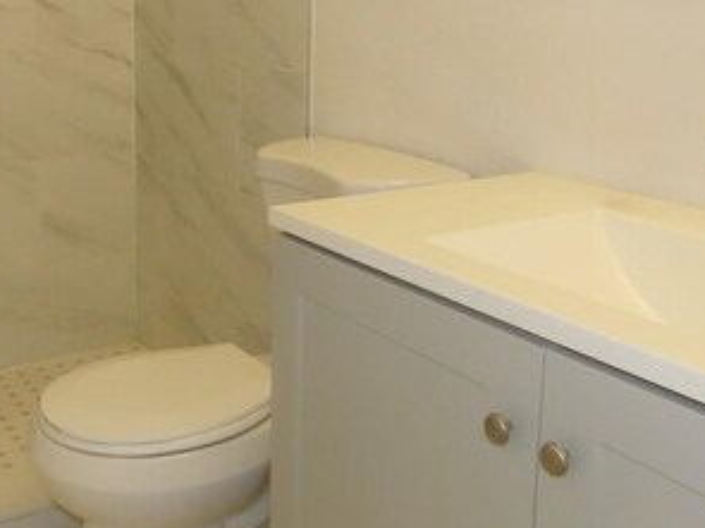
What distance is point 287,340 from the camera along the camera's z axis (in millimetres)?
1306

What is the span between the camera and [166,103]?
2.51m

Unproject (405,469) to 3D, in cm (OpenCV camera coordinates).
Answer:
(5, 23, 116)

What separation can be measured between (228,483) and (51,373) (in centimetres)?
124

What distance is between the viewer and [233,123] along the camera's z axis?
7.40 ft

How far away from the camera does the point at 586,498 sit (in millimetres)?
970

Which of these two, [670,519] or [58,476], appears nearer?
[670,519]

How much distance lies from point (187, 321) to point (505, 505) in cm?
165

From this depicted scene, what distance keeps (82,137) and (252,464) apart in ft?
4.31

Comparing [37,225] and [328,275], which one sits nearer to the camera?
[328,275]

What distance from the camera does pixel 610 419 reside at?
933 millimetres

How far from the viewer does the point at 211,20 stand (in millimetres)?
2259

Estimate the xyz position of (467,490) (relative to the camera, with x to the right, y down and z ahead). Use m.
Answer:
(0.11, 0.23, 1.09)

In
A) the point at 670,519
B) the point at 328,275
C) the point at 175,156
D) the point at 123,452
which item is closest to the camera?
the point at 670,519

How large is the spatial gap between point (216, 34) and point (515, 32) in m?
0.91

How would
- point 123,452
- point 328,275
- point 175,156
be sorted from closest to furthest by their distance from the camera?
point 328,275 → point 123,452 → point 175,156

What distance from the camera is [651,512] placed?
3.01 ft

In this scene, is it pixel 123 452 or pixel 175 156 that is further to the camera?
pixel 175 156

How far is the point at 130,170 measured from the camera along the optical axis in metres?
2.71

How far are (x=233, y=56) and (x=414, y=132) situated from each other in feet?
2.03

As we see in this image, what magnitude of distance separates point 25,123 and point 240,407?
125cm

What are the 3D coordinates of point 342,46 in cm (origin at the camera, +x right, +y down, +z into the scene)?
(-2, -42, 190)

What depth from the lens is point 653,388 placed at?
900 millimetres
